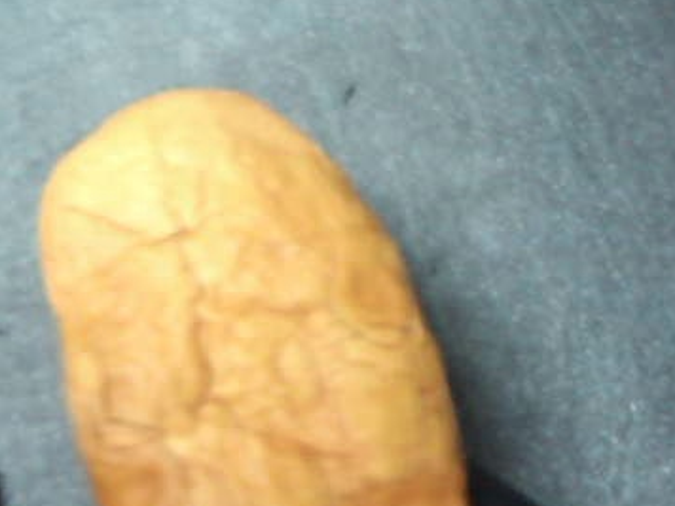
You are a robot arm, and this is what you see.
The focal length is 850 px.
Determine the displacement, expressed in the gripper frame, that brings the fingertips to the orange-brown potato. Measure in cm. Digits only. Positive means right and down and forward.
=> [0.3, -2.1, -1.2]
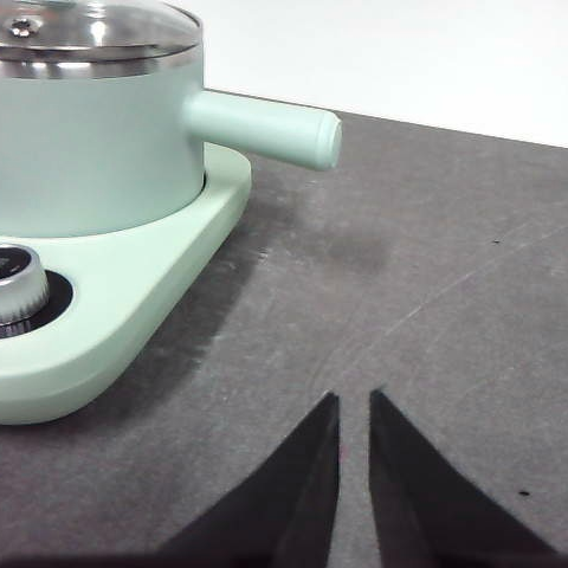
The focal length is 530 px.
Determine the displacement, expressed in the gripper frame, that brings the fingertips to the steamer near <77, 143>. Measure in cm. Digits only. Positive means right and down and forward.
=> [-13.0, -4.2, 15.4]
